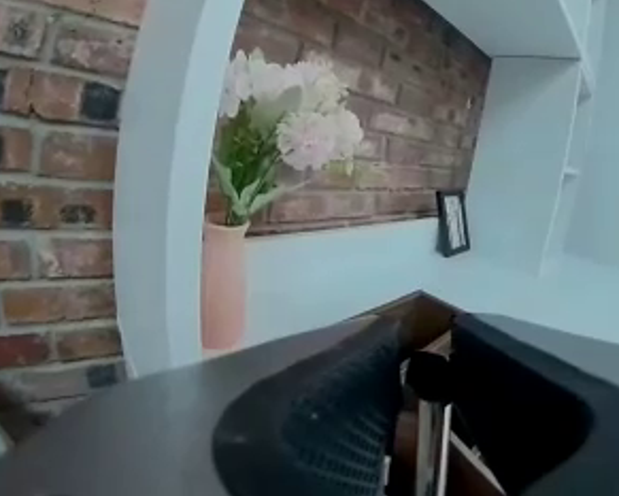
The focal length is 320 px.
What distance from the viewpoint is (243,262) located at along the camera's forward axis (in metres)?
0.358

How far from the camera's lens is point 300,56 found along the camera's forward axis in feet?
1.445

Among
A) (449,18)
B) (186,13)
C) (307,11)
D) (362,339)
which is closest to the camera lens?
(362,339)

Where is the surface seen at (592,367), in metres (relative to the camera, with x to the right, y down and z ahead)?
(0.062, 0.033, 0.058)

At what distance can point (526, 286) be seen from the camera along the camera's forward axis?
1.857ft

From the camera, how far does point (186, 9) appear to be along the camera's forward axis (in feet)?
0.411

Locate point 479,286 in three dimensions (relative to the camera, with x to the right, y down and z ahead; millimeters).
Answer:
(312, 86, 563)

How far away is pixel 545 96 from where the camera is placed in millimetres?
517

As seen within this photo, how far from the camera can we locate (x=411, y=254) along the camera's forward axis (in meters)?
0.662

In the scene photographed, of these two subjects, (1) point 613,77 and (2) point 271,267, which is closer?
(2) point 271,267

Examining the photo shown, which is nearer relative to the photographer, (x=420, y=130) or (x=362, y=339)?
(x=362, y=339)

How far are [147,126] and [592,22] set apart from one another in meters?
1.106

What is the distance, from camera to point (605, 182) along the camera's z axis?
65.1 centimetres

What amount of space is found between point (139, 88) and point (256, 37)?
10.27 inches

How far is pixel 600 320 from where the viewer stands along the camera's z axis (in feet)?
1.425

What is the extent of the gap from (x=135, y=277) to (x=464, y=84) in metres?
0.821

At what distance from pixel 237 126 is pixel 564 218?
917 mm

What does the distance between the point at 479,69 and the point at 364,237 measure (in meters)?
0.614

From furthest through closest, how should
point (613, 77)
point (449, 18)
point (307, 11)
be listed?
point (613, 77)
point (449, 18)
point (307, 11)

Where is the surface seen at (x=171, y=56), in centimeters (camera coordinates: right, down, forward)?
(-7.0, -8.3, 13.6)

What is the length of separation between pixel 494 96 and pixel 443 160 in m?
0.213

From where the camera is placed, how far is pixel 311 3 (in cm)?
40.7

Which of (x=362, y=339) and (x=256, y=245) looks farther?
(x=256, y=245)
